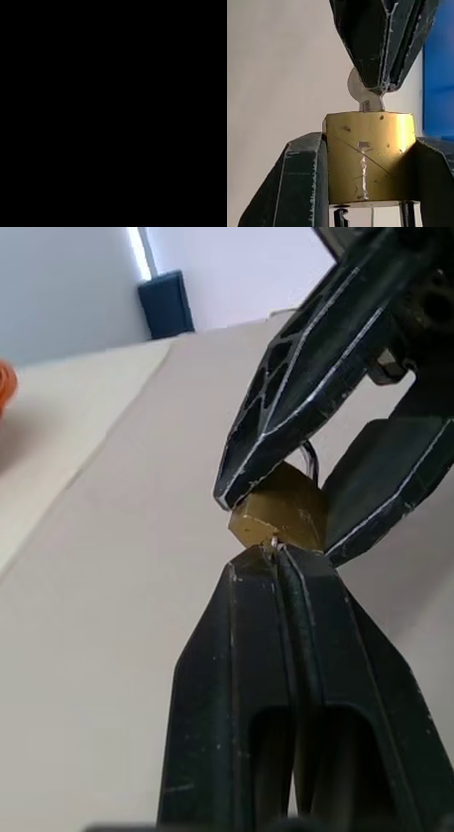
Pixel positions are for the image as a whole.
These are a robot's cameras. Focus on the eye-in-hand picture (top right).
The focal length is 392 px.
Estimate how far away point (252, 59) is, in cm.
21.3
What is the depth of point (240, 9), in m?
0.208
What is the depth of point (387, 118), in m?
0.102
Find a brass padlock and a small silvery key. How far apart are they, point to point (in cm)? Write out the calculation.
Brass padlock: at (370, 154), depth ~ 9.8 cm
Small silvery key: at (364, 89), depth ~ 10.9 cm
Difference in the image plane ~ 1.7 cm
Depth difference = 10.9 - 9.8 = 1.1 cm
Distance = sqrt(difference in the image plane**2 + depth difference**2) = sqrt(1.7**2 + 1.1**2) = 2.0 cm
